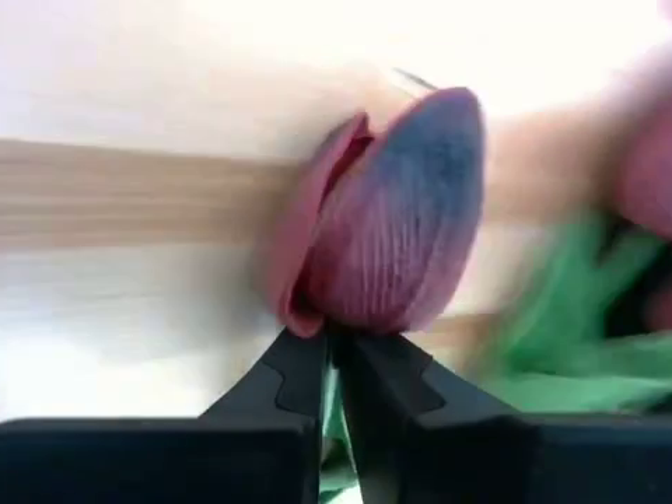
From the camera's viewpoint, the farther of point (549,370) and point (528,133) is point (549,370).
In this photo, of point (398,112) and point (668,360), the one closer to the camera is point (398,112).
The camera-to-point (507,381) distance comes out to 15.3 cm.
